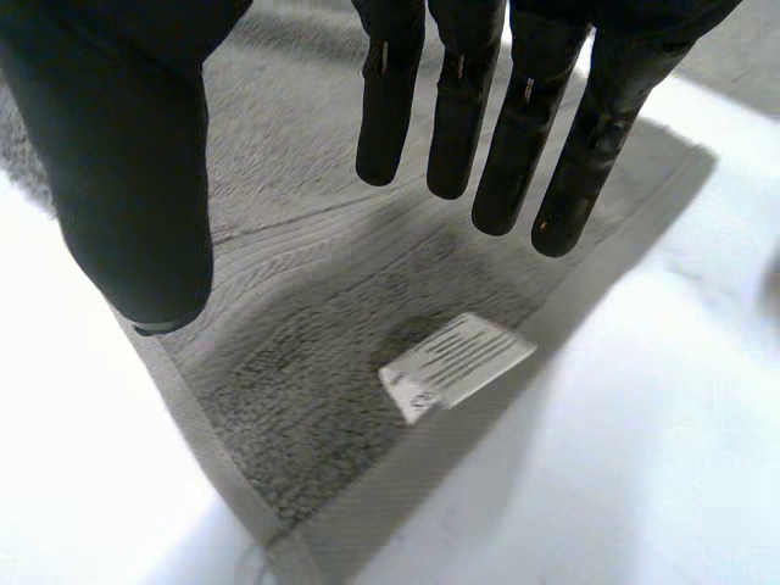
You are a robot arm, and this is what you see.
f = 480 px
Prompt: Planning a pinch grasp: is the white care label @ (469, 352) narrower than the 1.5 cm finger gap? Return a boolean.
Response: false

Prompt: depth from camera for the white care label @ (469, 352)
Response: about 7 in

